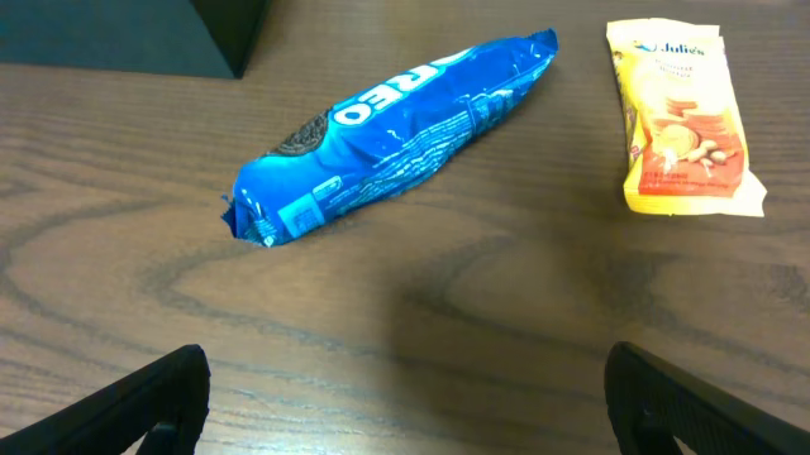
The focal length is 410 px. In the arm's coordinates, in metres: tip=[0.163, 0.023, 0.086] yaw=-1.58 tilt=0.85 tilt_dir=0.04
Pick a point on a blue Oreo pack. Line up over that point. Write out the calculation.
Blue Oreo pack: at (372, 147)
Where the gripper would land: (412, 392)
Gap right in the picture ≈ -0.017 m
Gap up in the picture ≈ 0.105 m
Picture right, in the arm's axes = (cos(yaw), sin(yaw)) = (cos(-1.58), sin(-1.58)) = (-0.009, -1.000)
Picture up, in the arm's axes = (-sin(yaw), cos(yaw)) = (1.000, -0.009)
Move = gap right × picture right + gap up × picture up = -0.017 × (-0.009, -1.000) + 0.105 × (1.000, -0.009) = (0.105, 0.016) m
Goal = tip + move = (0.163, 0.023) + (0.105, 0.016) = (0.268, 0.039) m
Length of the move = √(0.105² + 0.016²) = 0.106 m
Lined up before the move (within 0.02 m)? 0.106 ≥ 0.02, so no
